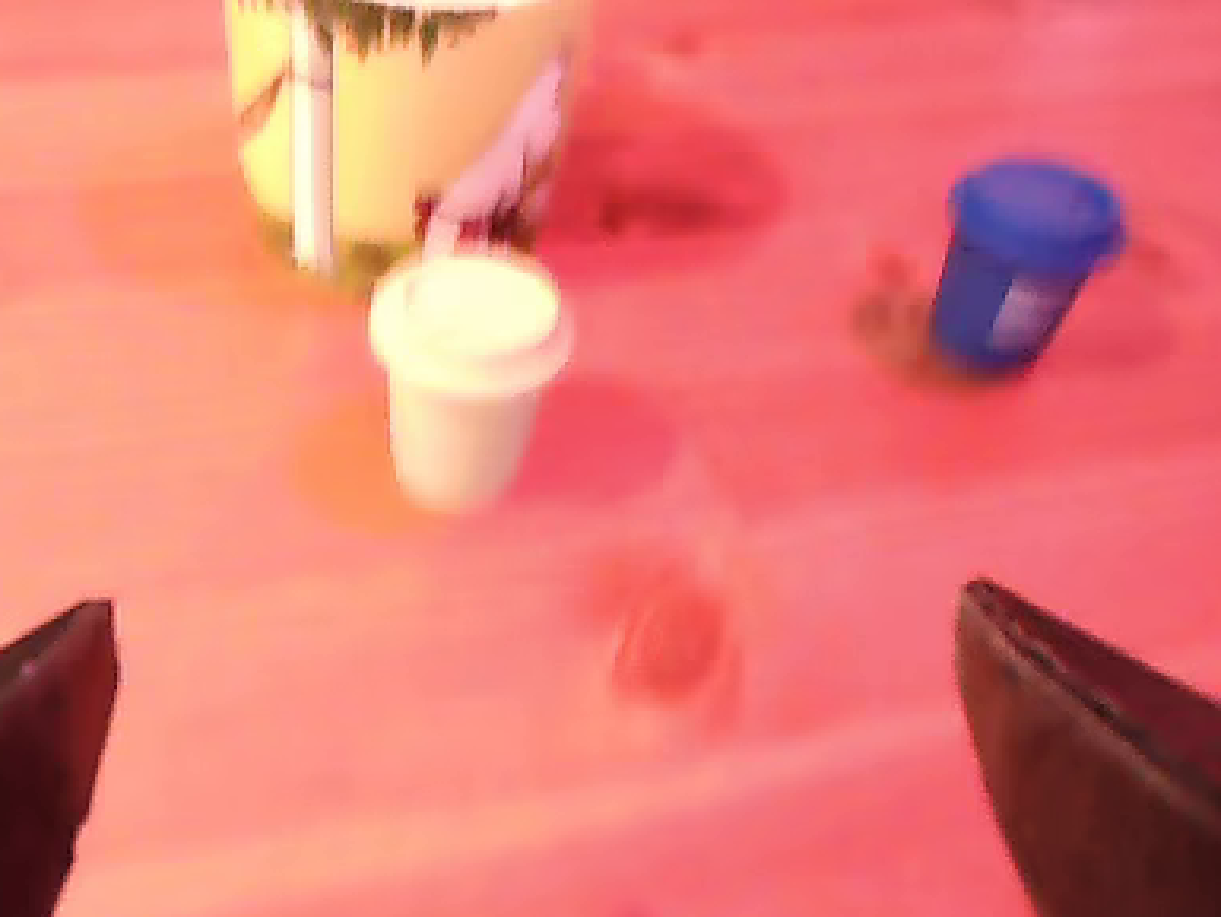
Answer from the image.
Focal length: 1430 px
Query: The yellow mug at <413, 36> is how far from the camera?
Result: Approximately 270 mm.
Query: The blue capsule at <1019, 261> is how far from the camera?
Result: Approximately 294 mm.
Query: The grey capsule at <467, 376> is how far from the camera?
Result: Approximately 247 mm.
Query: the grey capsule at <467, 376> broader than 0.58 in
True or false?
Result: True.
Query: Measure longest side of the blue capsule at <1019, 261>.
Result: Approximately 48 mm.
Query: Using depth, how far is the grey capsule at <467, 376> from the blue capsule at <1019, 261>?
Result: Approximately 124 mm.
